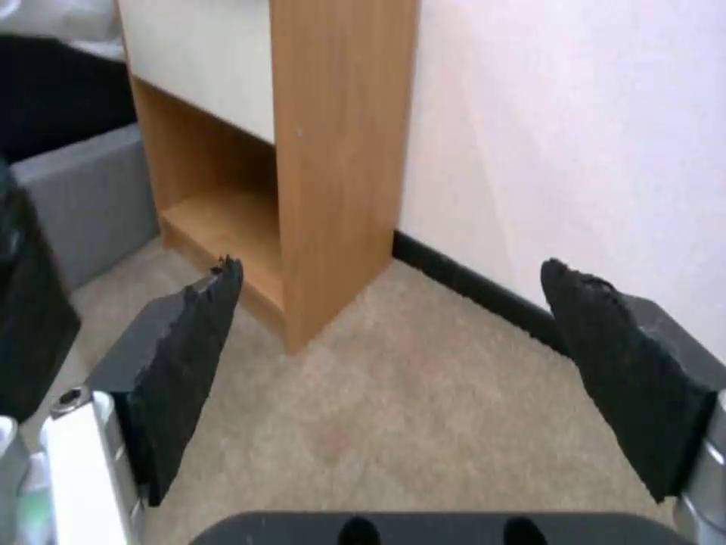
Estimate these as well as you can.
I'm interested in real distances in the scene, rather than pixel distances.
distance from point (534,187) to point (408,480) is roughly 40 centimetres
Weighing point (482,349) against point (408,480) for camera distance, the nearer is point (408,480).
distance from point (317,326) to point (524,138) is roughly 42 centimetres
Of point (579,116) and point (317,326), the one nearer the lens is point (579,116).
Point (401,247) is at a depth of 82 centimetres.
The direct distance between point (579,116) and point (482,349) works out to 32 centimetres.
